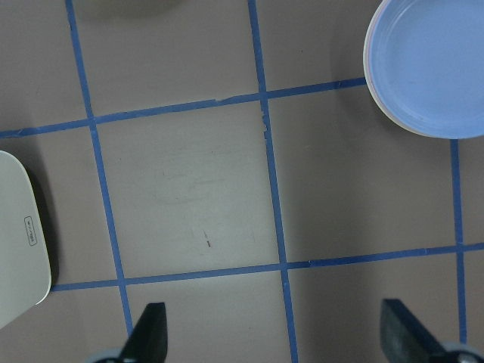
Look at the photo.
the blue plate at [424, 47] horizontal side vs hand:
right
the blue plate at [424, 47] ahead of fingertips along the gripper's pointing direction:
30.2cm
